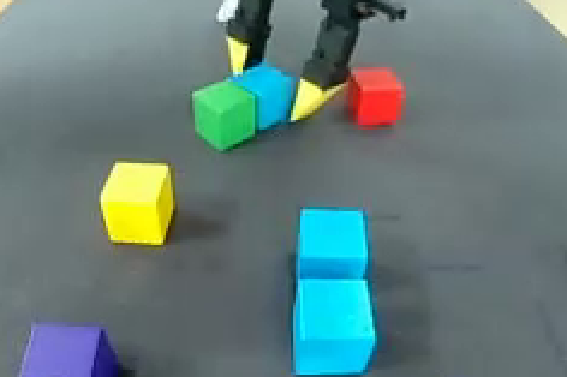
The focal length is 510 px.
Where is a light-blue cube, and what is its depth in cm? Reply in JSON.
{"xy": [335, 320], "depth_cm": 19.7}
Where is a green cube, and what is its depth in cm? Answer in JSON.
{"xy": [222, 104], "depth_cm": 30.9}
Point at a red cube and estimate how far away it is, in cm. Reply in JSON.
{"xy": [378, 92], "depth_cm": 33.0}
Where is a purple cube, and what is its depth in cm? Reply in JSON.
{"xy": [68, 356], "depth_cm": 18.0}
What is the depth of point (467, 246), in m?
0.267
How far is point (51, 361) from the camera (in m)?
0.178
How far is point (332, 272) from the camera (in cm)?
22.8
